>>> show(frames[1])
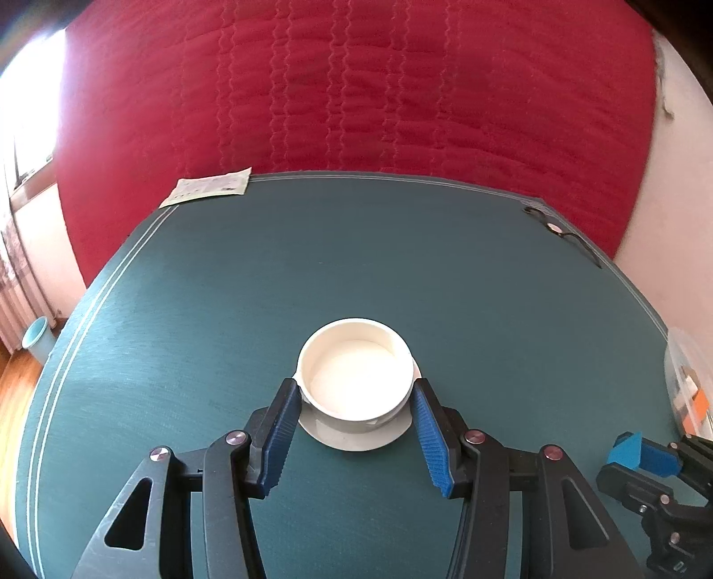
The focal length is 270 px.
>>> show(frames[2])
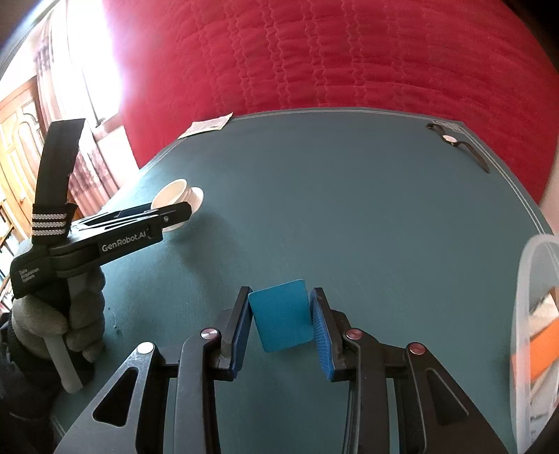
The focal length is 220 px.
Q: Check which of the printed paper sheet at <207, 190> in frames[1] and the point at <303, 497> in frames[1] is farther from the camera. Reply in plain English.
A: Probably the printed paper sheet at <207, 190> in frames[1].
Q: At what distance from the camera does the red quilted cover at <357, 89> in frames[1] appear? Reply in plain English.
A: It's roughly 36.1 centimeters from the lens.
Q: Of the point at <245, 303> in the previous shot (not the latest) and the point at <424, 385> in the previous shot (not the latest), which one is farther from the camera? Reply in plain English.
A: It's the point at <245, 303> in the previous shot (not the latest).
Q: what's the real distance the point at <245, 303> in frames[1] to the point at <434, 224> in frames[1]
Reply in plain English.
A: Somewhere around 23.9 centimeters.
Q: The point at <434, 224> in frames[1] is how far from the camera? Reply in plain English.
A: It's about 31.8 centimeters away.
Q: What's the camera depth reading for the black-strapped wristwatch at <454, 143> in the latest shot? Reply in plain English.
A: Close to 26.2 centimeters.
